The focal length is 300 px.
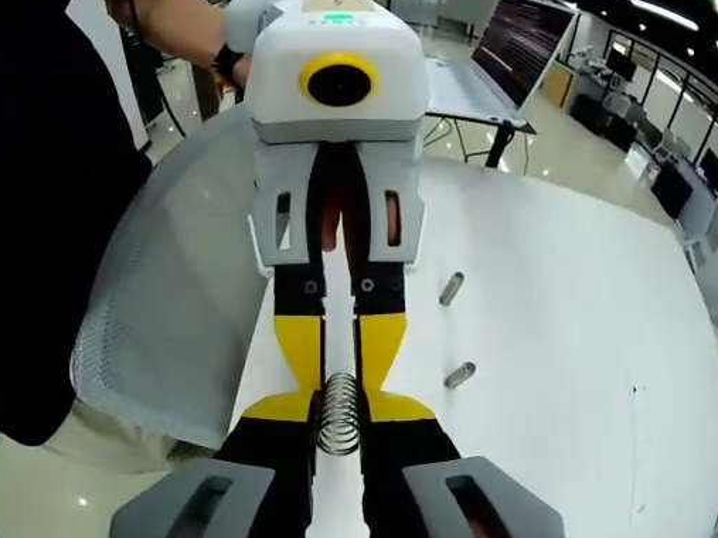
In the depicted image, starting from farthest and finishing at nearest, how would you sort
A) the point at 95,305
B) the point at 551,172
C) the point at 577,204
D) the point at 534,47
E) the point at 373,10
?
the point at 551,172, the point at 577,204, the point at 534,47, the point at 95,305, the point at 373,10

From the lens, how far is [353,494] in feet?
0.77

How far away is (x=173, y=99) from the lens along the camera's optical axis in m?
2.59

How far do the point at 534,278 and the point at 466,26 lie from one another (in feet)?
19.49

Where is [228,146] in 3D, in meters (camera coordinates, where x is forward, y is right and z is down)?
(0.361, -0.177, -0.170)

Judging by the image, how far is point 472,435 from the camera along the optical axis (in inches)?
10.93

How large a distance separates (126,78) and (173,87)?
85.18 inches

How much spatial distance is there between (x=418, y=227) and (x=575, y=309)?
1.365 feet

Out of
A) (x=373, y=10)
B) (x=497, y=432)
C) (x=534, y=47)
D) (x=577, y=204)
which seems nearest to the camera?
(x=373, y=10)

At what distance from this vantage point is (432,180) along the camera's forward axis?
536 mm

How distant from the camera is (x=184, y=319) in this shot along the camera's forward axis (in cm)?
27.6

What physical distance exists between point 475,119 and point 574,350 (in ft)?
1.31

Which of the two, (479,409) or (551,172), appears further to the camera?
(551,172)

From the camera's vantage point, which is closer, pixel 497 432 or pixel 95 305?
pixel 95 305

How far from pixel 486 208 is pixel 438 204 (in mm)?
96

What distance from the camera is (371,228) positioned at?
0.13 metres

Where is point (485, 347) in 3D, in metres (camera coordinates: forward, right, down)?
(0.343, 0.158, 0.098)

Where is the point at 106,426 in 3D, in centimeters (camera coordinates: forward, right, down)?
(17.2, -22.6, 15.0)

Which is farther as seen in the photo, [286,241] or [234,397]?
[234,397]

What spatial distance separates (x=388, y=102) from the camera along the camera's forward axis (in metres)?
0.10

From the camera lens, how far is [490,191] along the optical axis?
0.54 metres

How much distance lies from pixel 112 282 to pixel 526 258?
1.786 ft

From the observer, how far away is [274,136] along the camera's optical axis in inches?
4.88
